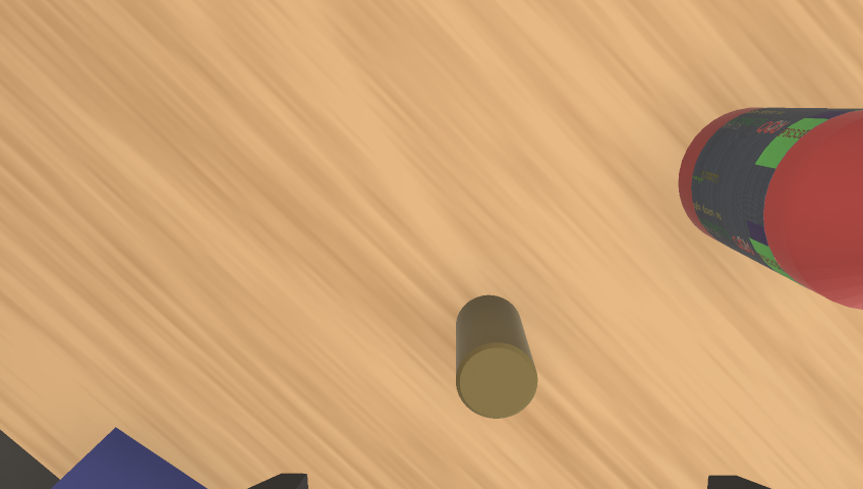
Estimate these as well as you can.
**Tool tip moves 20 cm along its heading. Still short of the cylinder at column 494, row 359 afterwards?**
Nope.

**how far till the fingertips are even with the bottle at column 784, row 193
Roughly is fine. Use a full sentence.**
To be level with the bottle at column 784, row 193, the gripper must still advance 5 cm.

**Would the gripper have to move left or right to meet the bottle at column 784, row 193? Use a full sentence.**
Relative to the end effector, the bottle at column 784, row 193 falls on the right.

